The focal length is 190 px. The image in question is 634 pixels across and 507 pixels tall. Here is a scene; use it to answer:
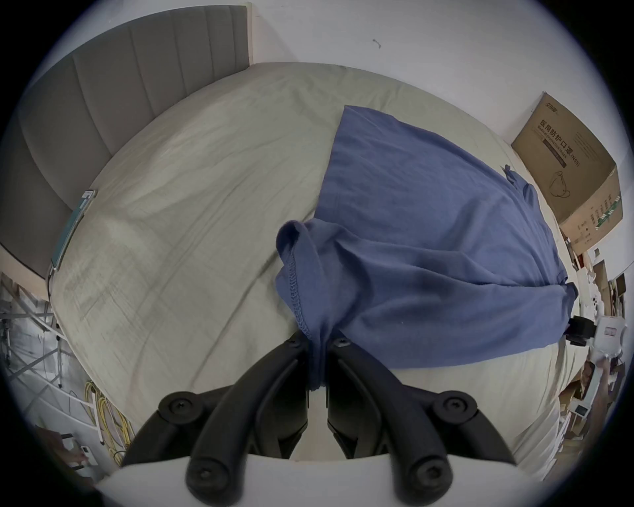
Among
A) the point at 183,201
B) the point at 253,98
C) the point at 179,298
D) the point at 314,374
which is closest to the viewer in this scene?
the point at 314,374

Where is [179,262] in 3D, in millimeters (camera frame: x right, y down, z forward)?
(-119, 7, 135)

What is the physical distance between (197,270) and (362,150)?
9.26 inches

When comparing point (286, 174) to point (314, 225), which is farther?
point (286, 174)

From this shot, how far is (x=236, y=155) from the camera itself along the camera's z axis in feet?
0.655

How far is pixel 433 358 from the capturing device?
123 millimetres

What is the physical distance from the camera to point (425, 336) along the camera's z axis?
0.431 ft

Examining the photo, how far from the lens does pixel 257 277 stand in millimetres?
137

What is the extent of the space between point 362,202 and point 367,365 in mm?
149

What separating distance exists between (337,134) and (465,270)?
240mm

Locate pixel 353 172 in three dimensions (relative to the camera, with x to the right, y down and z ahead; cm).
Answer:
(4.1, -9.3, 19.8)

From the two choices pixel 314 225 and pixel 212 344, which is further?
pixel 314 225

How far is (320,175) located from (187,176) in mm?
163

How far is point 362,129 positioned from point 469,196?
0.638ft

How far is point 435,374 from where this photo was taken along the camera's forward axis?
0.117 metres

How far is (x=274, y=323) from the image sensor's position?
0.403 feet

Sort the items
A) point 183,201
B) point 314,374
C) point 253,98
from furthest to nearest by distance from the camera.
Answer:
point 253,98 > point 183,201 > point 314,374

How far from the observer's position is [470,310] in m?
0.139

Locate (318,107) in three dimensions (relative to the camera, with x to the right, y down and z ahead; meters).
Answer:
(0.002, -0.273, 0.278)

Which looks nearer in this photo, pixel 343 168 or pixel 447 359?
pixel 447 359

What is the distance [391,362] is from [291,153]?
0.780 ft

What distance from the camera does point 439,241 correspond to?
171 millimetres

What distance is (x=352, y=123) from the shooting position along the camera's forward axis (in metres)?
0.251
